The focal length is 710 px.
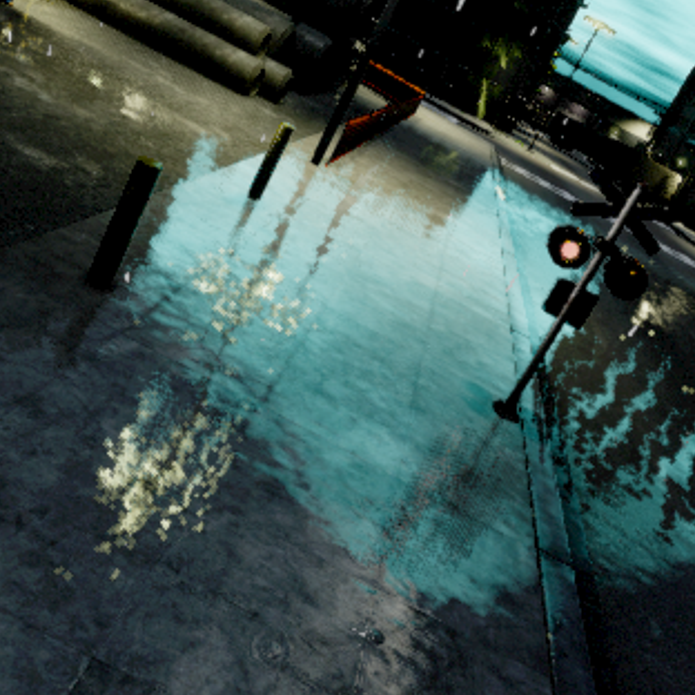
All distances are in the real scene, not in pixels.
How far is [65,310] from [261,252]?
10.4 feet

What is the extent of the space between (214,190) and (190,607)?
679 centimetres

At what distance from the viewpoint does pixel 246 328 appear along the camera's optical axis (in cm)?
693

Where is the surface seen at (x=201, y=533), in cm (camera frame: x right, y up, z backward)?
(-83, -104, -458)

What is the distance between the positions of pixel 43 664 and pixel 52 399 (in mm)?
1842

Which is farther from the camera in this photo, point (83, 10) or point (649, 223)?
point (649, 223)

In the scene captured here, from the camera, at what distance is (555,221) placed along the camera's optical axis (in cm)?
2470

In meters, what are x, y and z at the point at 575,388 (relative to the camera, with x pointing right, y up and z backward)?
(3.41, -0.57, -10.52)

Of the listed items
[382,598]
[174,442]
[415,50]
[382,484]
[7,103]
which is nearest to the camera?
[382,598]

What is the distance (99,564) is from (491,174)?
23.6 metres

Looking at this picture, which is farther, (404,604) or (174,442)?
(174,442)

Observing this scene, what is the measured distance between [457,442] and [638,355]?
27.6 feet

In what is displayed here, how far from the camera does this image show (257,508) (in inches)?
195

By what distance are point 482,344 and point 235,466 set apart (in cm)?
506

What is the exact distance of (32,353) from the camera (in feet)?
17.3

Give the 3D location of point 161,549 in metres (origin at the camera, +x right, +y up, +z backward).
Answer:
(-1.00, -1.07, -4.36)

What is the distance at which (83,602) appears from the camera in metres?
3.89

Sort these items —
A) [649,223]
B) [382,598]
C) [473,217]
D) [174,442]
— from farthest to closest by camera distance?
[649,223] > [473,217] > [174,442] > [382,598]

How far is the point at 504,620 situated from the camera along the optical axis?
202 inches

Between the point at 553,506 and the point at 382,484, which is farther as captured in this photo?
the point at 553,506

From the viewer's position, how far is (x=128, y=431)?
198 inches

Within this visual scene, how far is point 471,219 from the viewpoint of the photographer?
1642 centimetres

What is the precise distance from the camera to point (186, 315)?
663 cm
